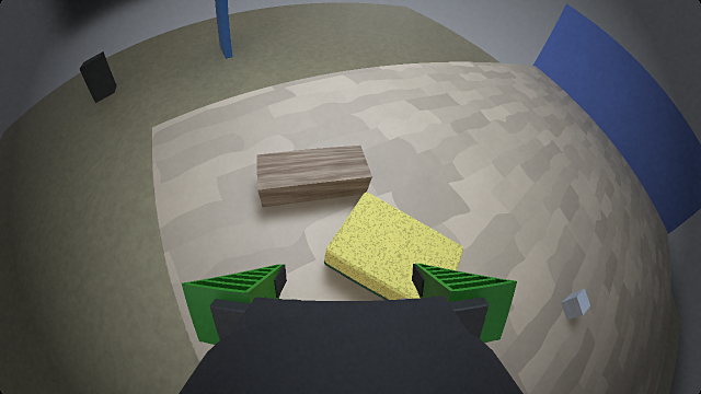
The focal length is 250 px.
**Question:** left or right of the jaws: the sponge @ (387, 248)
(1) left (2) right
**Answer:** 2

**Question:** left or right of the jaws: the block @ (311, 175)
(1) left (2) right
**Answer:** 1

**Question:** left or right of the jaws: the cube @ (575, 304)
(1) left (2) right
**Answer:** 2

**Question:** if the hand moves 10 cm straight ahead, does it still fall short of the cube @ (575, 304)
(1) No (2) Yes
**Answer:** 1

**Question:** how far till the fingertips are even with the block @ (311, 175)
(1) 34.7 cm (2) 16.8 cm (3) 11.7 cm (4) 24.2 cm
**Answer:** 3

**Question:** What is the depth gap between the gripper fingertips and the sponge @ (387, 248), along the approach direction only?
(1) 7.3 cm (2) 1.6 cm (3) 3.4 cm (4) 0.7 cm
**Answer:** 1

